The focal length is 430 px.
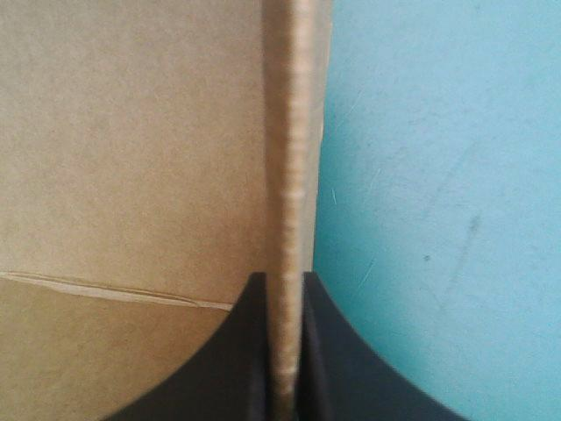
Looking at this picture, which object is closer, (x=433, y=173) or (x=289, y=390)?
(x=289, y=390)

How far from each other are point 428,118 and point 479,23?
7.3 centimetres

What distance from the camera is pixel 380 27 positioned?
0.311 metres

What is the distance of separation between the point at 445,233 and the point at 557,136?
9.7 cm

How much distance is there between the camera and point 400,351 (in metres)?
0.301

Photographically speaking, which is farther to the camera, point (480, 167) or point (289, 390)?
point (480, 167)

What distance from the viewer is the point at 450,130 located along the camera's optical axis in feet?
0.989

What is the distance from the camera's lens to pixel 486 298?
0.965 ft

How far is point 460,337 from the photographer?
0.295 m

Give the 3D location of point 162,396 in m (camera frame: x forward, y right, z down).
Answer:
(0.065, -0.017, 0.031)

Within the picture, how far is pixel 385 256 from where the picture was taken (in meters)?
0.305

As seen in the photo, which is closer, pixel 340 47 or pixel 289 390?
pixel 289 390

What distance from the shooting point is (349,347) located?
0.270 ft

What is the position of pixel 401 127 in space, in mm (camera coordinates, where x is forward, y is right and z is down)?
(307, 86, -44)

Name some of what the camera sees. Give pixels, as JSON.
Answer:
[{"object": "box", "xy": [131, 175]}]

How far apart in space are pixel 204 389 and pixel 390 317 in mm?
259

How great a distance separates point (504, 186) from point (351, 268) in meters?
0.117

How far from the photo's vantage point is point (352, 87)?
31.3 centimetres
